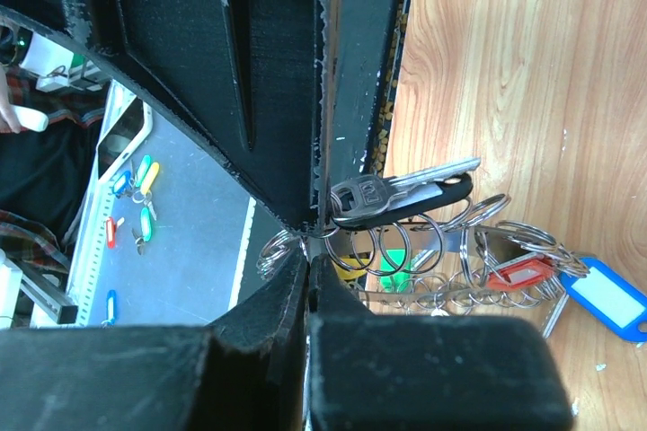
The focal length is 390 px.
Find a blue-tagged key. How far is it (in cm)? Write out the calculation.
Position in the image: (607, 295)
Edges: (599, 319), (628, 282)
Apparent size = sqrt((628 - 599)^2 + (319 - 282)^2) = 47 px
Physical size ≈ 2.2 cm
Distance from the camera = focal length * physical size / apparent size = 390 * 2.2 / 47 = 18.3 cm
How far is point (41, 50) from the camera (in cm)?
77.9
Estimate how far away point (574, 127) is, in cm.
21.7
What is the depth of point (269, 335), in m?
0.07
